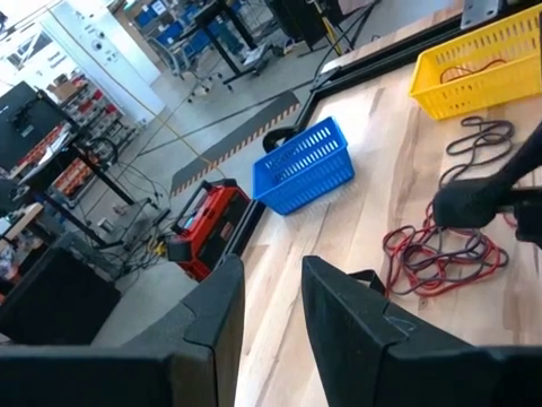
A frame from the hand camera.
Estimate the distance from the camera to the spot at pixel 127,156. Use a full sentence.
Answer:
The camera is separated from the spot at pixel 127,156 by 4.77 m.
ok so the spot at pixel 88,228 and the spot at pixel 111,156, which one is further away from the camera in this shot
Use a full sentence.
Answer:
Comparing the spot at pixel 111,156 and the spot at pixel 88,228, the more distant object is the spot at pixel 111,156.
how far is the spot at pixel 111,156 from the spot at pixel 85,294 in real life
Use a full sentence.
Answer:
The spot at pixel 111,156 lies at a distance from the spot at pixel 85,294 of about 2.52 m.
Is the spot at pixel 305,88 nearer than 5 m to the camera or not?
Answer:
yep
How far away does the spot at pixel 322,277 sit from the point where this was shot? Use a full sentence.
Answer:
From the viewpoint of this photo, the spot at pixel 322,277 is 0.09 m away.
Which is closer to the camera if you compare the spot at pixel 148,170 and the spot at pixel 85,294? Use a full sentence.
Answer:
Looking at the spot at pixel 148,170 and the spot at pixel 85,294, what sits nearer the lens is the spot at pixel 85,294.
